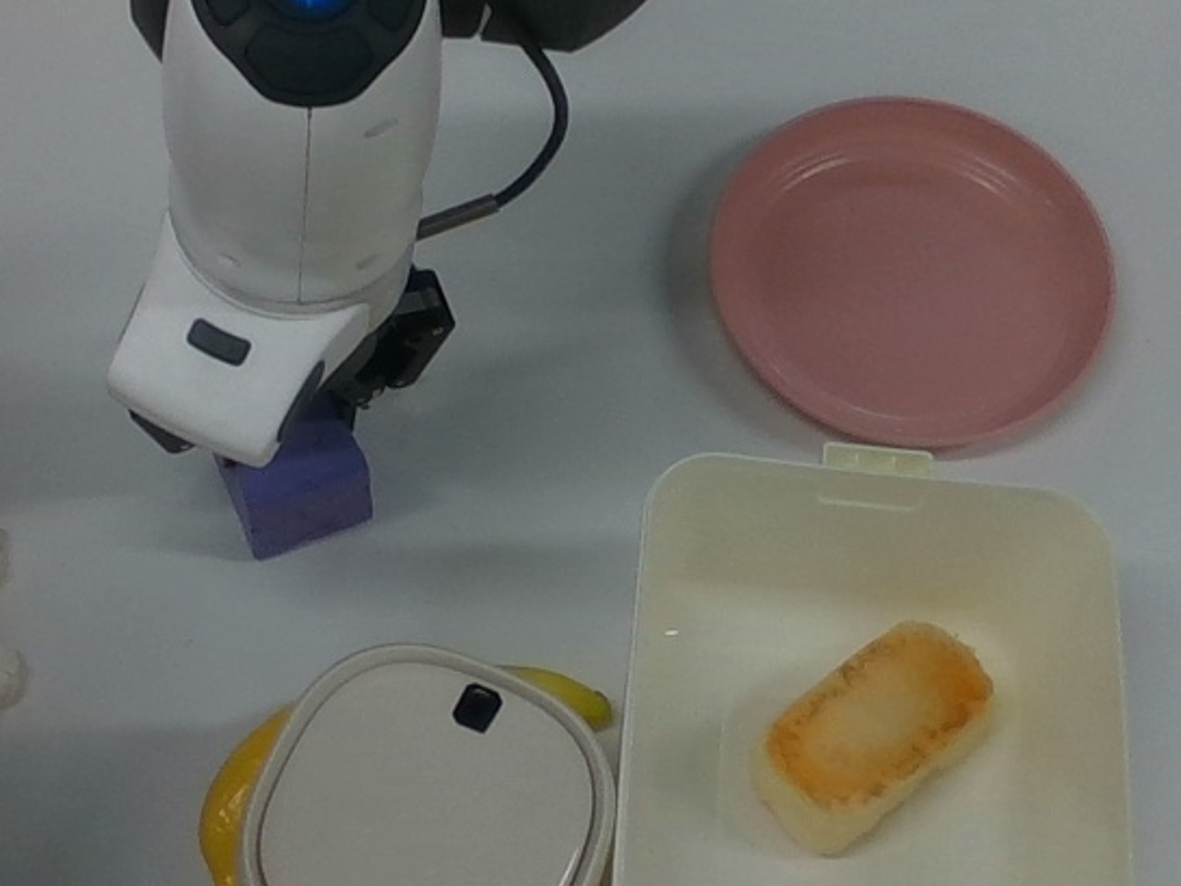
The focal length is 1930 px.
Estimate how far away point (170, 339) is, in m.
0.665
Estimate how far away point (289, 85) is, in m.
0.549
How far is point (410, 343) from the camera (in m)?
0.808
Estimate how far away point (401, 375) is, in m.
0.838
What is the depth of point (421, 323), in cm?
80.3
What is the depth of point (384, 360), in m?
0.843
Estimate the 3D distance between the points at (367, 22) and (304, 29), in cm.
1.8
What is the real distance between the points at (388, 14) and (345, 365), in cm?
21.0
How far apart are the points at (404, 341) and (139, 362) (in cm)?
17.9
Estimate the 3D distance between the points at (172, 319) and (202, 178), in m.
0.083
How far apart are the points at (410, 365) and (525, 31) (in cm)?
21.0
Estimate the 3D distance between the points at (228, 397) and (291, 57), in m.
0.152
